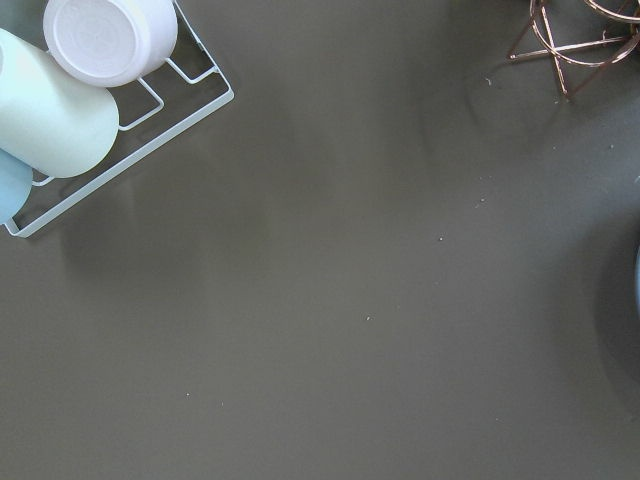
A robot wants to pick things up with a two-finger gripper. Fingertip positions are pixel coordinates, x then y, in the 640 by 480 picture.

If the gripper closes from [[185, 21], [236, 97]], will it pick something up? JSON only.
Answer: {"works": false, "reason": "blocked"}

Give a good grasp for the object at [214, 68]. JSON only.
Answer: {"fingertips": [[196, 62], [219, 49]]}

